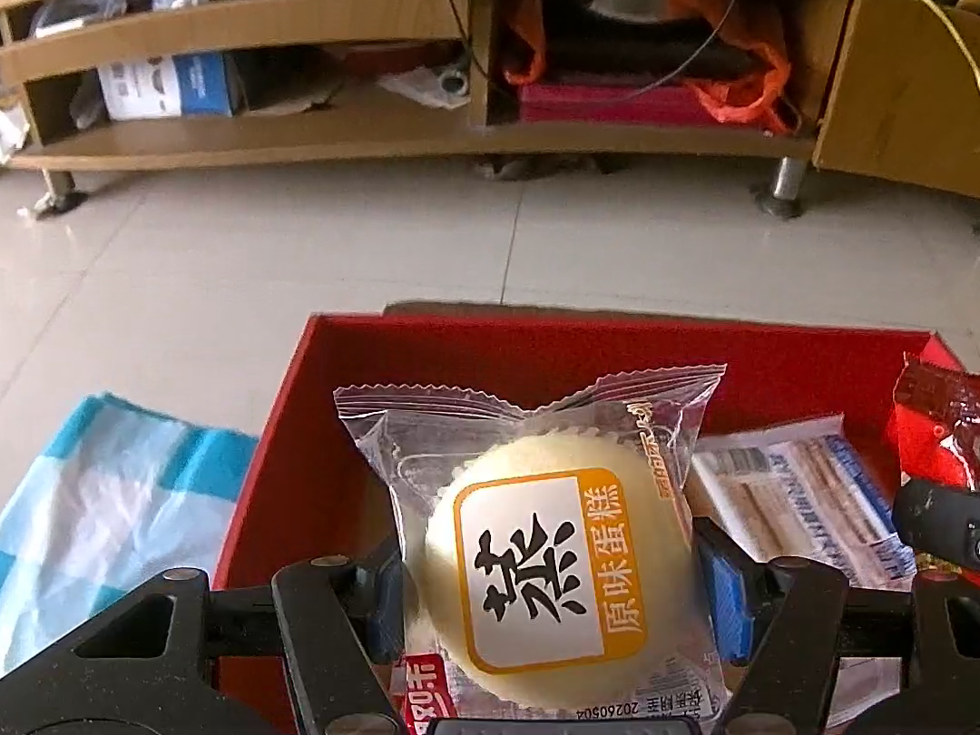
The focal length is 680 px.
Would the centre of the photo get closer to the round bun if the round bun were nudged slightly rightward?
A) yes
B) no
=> B
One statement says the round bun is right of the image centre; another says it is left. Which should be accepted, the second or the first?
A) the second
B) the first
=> B
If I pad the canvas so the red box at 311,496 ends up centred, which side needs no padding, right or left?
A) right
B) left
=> A
